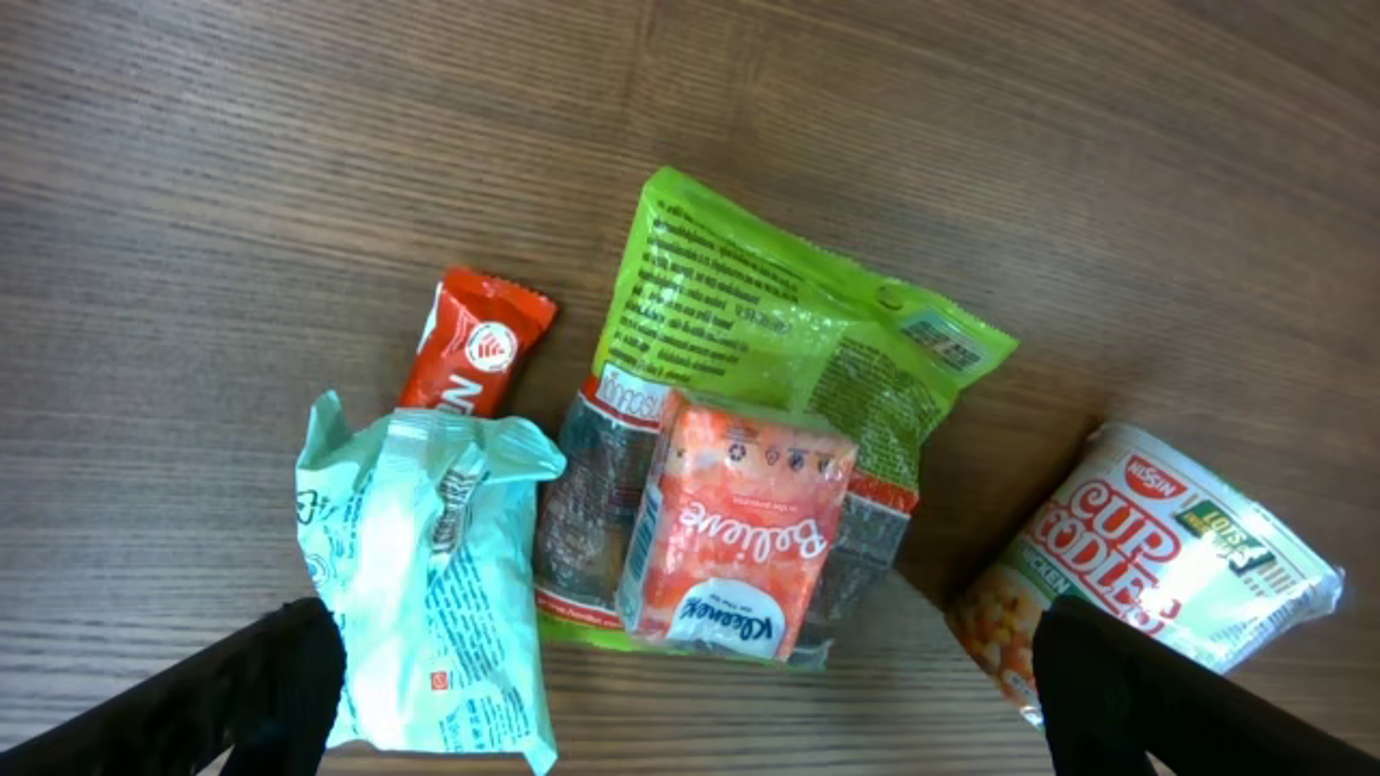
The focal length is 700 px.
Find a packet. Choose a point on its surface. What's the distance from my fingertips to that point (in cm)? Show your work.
Where the fingertips would meet: at (685, 637), depth ≈ 9.5 cm
Packet: at (415, 486), depth ≈ 17.7 cm
Ahead = object depth - fingertip depth = 17.7 - 9.5 = 8.2 cm
Right of the fingertips ≈ -6.9 cm
Down from the fingertips ≈ -0.9 cm
Total distance = √(ahead² + right² + down²) = √(8.2² + (-6.9)² + (-0.9)²) = 10.8 cm
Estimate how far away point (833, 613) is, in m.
0.246
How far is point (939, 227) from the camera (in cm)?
25.5
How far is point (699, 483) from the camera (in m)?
0.191
